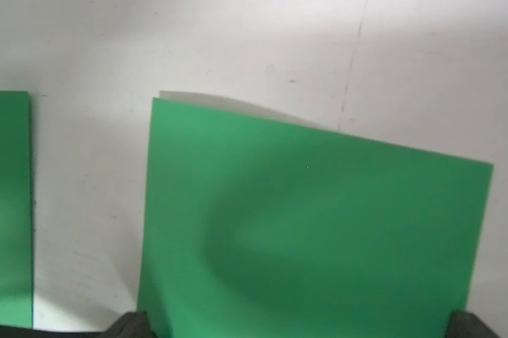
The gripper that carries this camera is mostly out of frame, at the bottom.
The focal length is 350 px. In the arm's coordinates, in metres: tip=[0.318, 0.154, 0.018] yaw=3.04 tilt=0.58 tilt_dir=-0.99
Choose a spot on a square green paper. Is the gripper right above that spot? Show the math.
Square green paper: at (312, 234)
Going straight down, the gripper lands at: (315, 301)
Offset right in the image ≈ -0.001 m
Offset up in the image ≈ 0.020 m
Image right, in the arm's axes = (cos(yaw), sin(yaw)) = (cos(3.04), sin(3.04)) = (-0.995, 0.101)
Image up, in the arm's axes = (-sin(yaw), cos(yaw)) = (-0.101, -0.995)
Move = offset right · image right + offset up · image up = -0.001 · (-0.995, 0.101) + 0.020 · (-0.101, -0.995) = (-0.001, -0.020) m
Target = tip + move = (0.318, 0.154) + (-0.001, -0.020) = (0.317, 0.134) m
Length of the move = √((-0.001)² + (-0.020)²) = 0.02002 m
Lined up (within 0.02 m)? 0.02002 ≥ 0.02, so no
